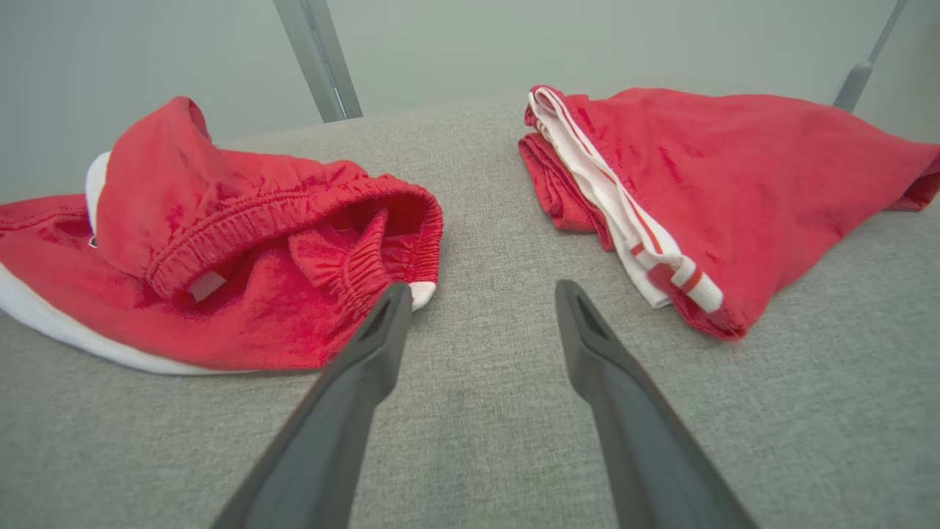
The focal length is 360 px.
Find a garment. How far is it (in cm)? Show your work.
Position in the image: (255, 245)
Opposite edges: (170, 372), (252, 154)
Span in pixels = √((252 − 170)² + (372 − 154)²) = 233 px
Physical span ≈ 10.6 cm
Depth = focal length × physical span ÷ span in pixels = 360 × 10.6 ÷ 233 = 16.4 cm
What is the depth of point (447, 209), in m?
0.214
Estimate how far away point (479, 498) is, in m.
0.114
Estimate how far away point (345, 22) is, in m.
0.564
